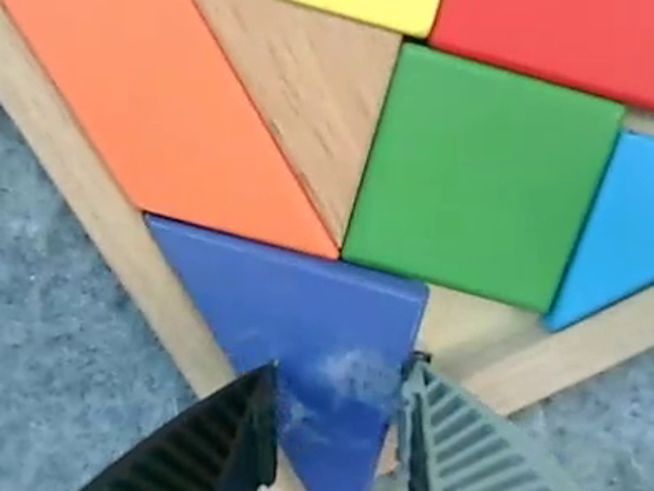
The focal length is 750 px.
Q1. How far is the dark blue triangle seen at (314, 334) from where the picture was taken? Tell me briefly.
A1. Estimated at 12.6 centimetres.

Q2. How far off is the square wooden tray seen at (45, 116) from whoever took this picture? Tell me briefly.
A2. The depth is 11.8 centimetres.

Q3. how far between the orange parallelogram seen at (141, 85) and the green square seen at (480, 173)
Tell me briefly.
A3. 5.4 centimetres or so.

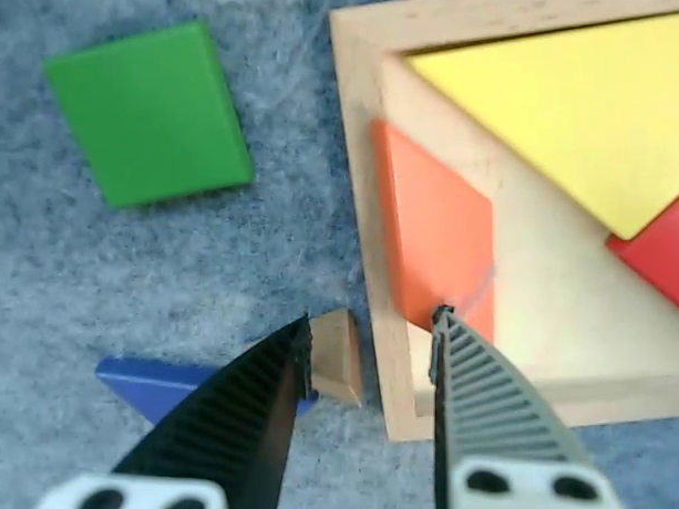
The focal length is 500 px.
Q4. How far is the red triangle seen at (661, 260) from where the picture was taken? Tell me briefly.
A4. Estimated at 12.2 centimetres.

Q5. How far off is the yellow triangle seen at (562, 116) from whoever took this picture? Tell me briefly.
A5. The depth is 10.8 centimetres.

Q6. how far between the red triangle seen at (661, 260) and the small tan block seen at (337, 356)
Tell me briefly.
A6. 8.4 centimetres or so.

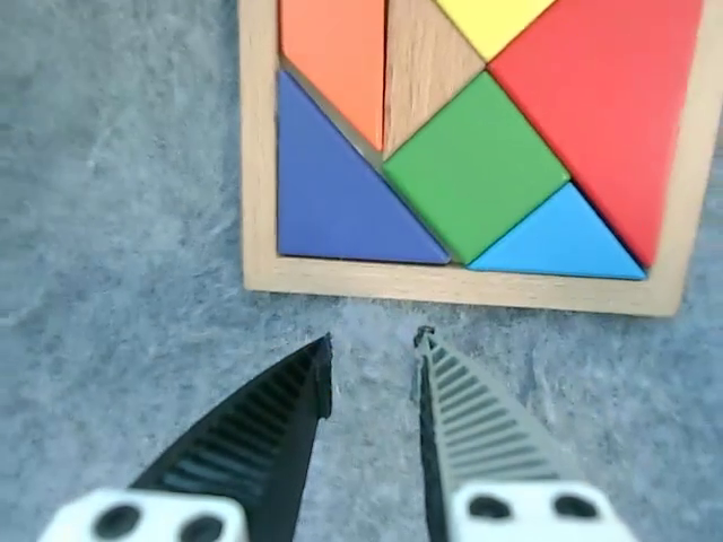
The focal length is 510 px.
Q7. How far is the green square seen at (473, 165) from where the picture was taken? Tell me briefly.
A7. Estimated at 13.1 centimetres.

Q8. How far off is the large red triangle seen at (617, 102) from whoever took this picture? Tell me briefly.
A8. The depth is 12.5 centimetres.

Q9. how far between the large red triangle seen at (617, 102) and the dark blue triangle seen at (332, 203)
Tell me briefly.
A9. 7.5 centimetres or so.

